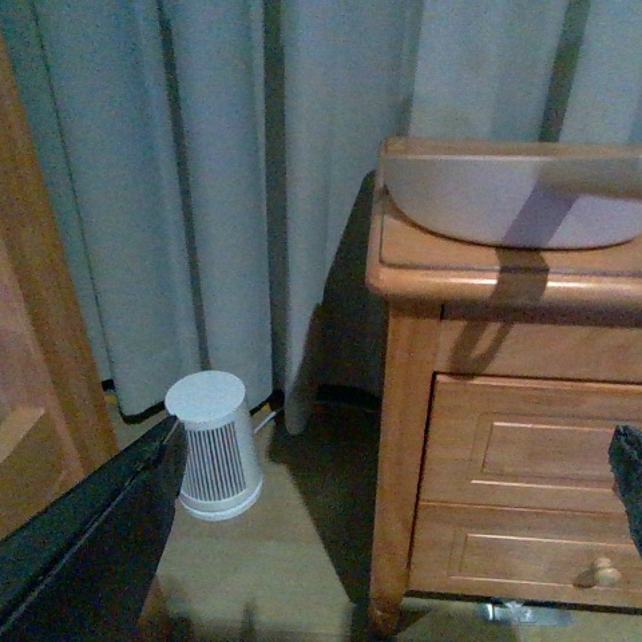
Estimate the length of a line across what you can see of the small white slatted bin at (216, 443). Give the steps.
Physical size ≈ 21.8 cm
Opposite edges: (203, 372), (226, 518)
Size in pixels = sqrt((226 - 203)^2 + (518 - 372)^2) = 148 px
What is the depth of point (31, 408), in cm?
37.8
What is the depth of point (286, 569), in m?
0.71
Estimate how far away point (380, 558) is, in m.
0.54
